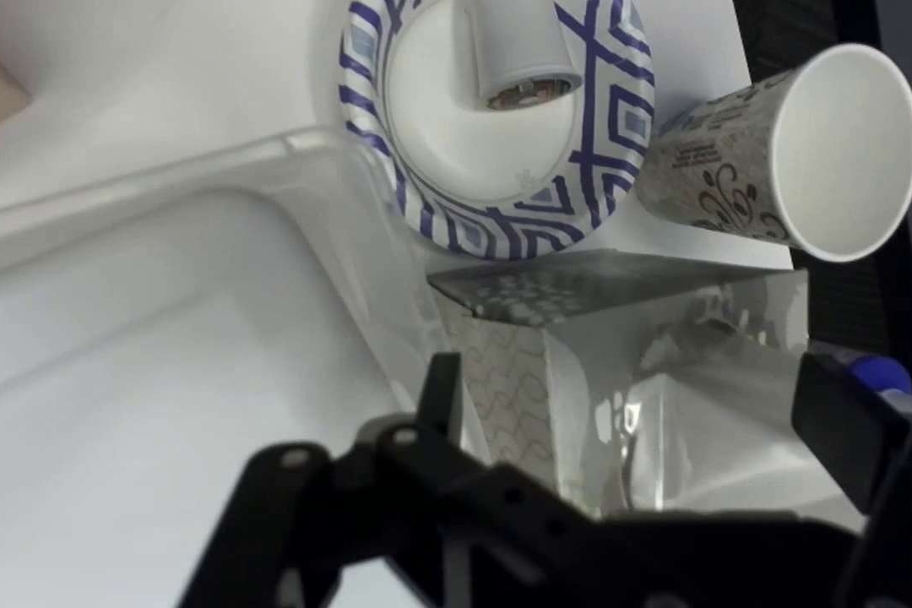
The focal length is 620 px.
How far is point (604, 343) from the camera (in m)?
0.20
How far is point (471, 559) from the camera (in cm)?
9.8
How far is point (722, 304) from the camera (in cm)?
21.9
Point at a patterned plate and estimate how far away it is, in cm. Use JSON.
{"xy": [525, 229], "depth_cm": 29.6}
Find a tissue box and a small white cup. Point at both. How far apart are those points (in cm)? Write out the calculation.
Tissue box: pixel (556, 319), depth ≈ 19.9 cm
Small white cup: pixel (818, 132), depth ≈ 28.5 cm
Difference across the image ≈ 15.2 cm
Depth difference = 28.5 - 19.9 = 8.6 cm
Straight-line distance = √(difference across the image² + depth difference²) = √(15.2² + 8.6²) = 17.5 cm
